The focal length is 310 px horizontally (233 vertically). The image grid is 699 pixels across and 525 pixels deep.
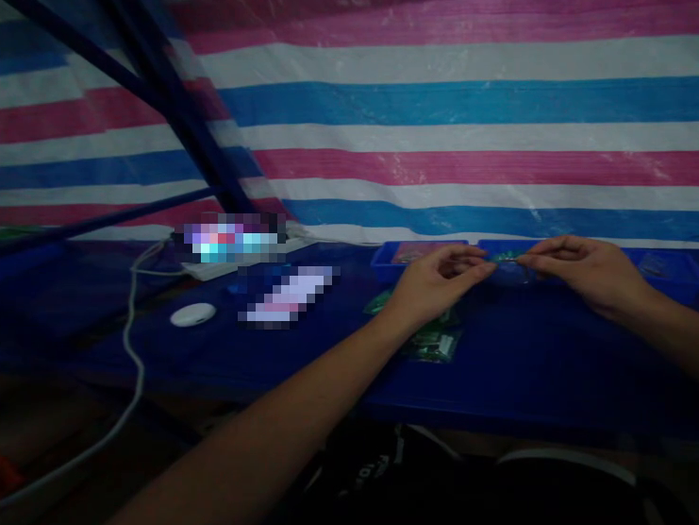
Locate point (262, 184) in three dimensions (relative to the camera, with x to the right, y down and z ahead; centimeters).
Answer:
(-16.5, -20.9, 70.1)

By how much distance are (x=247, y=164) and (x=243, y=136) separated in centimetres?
6.4

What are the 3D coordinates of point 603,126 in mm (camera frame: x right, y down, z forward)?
(382, -282, 377)

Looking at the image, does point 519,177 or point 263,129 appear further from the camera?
point 263,129

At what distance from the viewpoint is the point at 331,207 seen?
68.4 centimetres

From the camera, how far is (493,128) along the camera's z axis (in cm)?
44.7

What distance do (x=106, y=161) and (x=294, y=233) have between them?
1.480 ft

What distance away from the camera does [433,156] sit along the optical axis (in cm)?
50.7

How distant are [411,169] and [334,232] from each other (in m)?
0.258

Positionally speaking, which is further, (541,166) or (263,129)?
(263,129)

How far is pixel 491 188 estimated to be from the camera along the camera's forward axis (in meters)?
0.503

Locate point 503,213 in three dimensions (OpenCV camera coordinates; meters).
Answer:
(0.279, -0.121, 0.516)

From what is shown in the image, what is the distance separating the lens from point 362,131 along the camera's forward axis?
0.530 metres

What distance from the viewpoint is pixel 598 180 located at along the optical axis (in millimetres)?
423

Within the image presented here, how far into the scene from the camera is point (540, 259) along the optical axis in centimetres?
28.1

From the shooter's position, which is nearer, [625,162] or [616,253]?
[616,253]

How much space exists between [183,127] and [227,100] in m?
0.115

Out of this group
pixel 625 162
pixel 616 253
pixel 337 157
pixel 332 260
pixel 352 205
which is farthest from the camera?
pixel 332 260

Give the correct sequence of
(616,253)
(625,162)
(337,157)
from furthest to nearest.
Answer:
(337,157) → (625,162) → (616,253)

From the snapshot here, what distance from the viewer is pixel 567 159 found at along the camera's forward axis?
0.423 metres

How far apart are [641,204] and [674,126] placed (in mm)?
161

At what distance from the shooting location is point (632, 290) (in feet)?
0.706

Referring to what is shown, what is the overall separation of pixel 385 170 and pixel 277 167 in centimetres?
24.5
